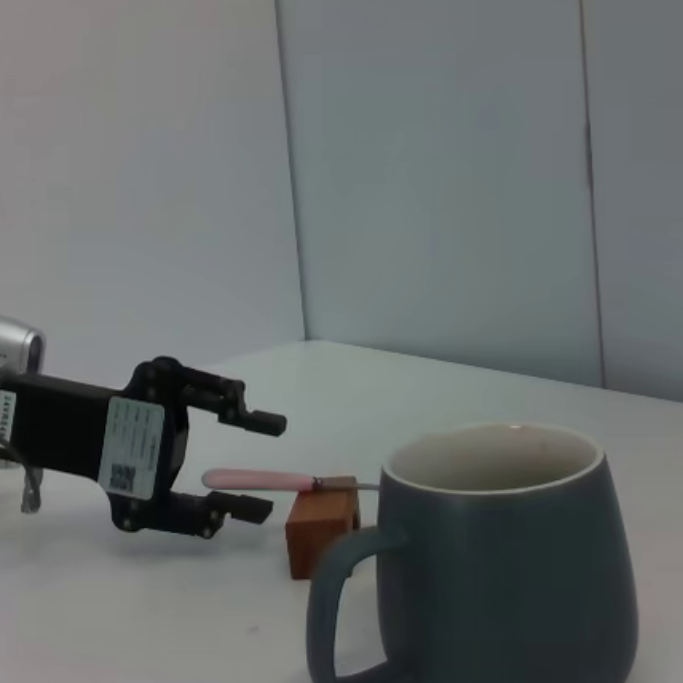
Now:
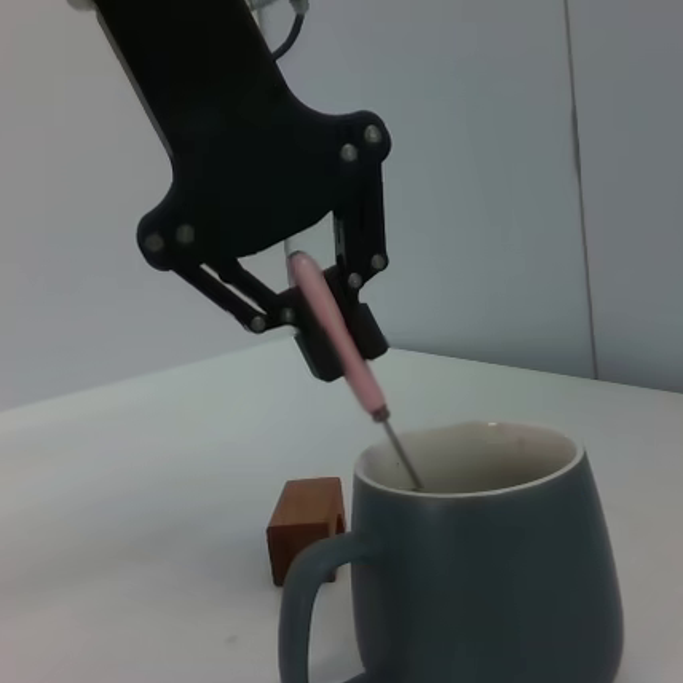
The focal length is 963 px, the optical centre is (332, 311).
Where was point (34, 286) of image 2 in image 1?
[52, 285]
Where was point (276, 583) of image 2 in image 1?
[296, 577]
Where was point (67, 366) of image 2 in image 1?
[83, 364]
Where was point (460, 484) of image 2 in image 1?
[479, 483]
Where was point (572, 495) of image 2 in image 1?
[592, 495]
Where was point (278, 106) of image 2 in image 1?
moved
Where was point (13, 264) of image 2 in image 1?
[32, 263]
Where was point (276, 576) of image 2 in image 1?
[295, 571]
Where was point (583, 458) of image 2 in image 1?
[603, 461]
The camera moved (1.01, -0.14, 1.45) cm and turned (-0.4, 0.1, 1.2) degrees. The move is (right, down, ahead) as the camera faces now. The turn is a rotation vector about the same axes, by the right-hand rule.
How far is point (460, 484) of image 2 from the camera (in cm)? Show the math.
In image 1: (479, 483)
Lens distortion: small
Corrected for the turn = (479, 483) rotated by (0.4, -0.1, -1.2) degrees = (481, 473)
Shift in x = 481 - 460 = 21 px
Pixels from centre = 481 - 332 = 149 px
Depth = (focal length * move right - pixels from centre * move ahead) / shift = (963 * 1.01 - 149 * 1.45) / 21 = (972.63 - 216.05) / 21 = 756.58 / 21 = 36.0 cm
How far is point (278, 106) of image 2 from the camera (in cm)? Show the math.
In image 1: it moved, so can't triangulate
Depth by eye: about 31.5 cm
